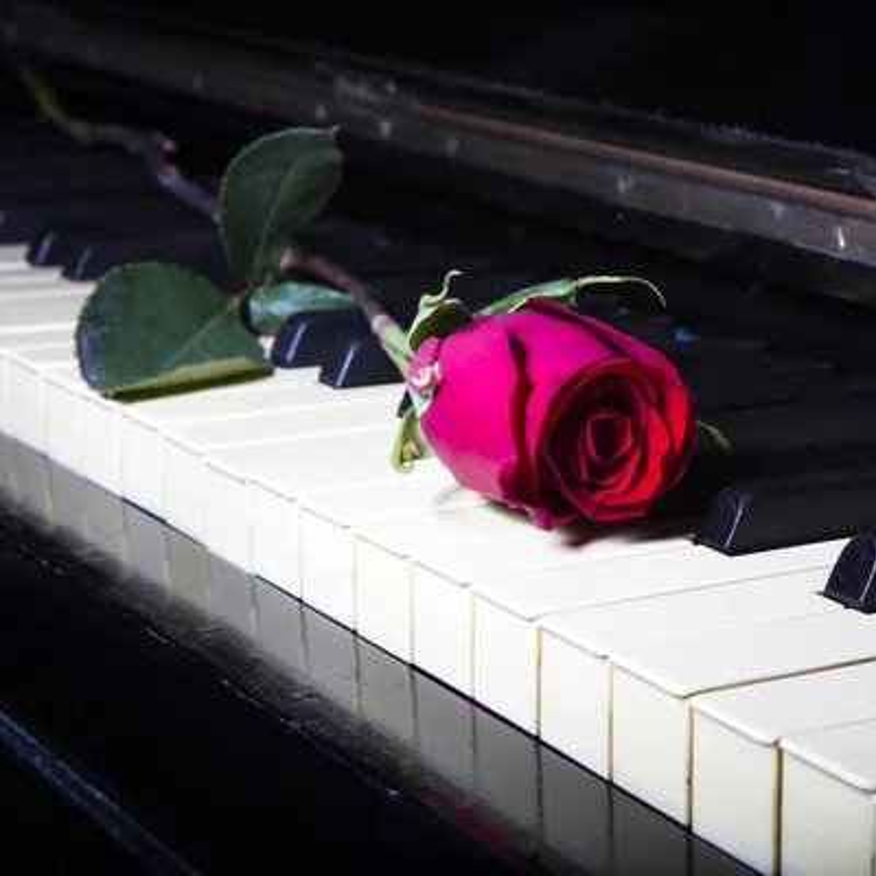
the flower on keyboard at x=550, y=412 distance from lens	53.4 centimeters
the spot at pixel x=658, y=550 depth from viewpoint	55.1 centimeters
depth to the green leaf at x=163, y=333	68.1 centimeters
